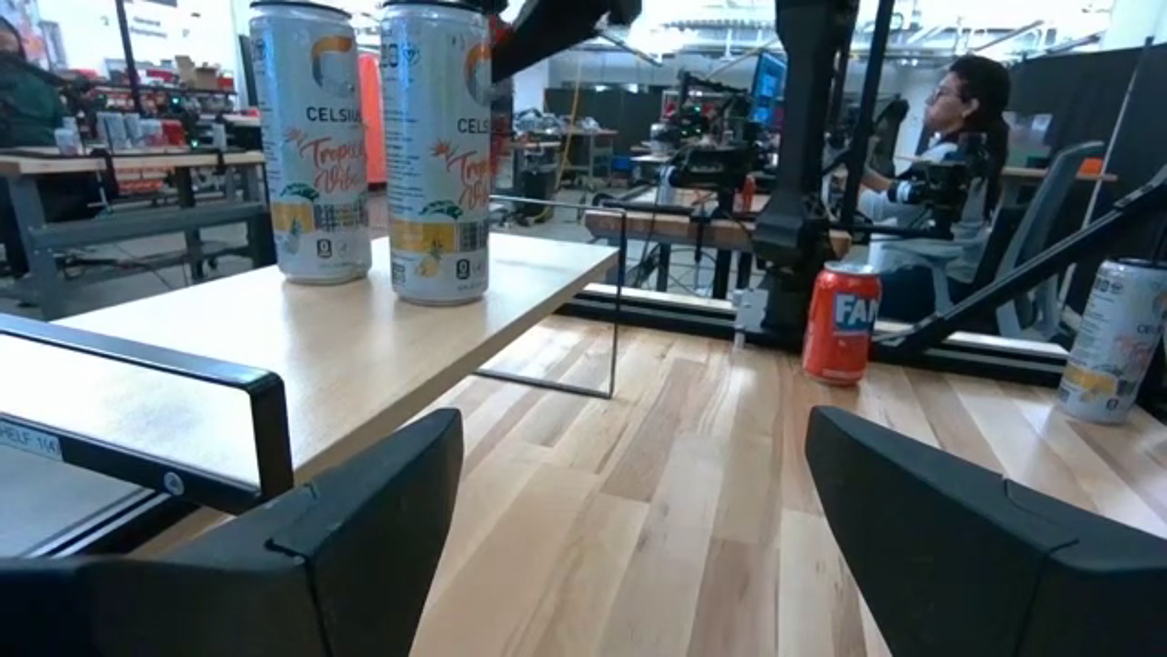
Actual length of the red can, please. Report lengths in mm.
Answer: 128 millimeters.
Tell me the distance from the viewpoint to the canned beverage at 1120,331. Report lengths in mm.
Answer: 530 millimeters.
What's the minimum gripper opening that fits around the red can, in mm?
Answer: 66 millimeters.
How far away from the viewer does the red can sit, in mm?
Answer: 612 millimeters.
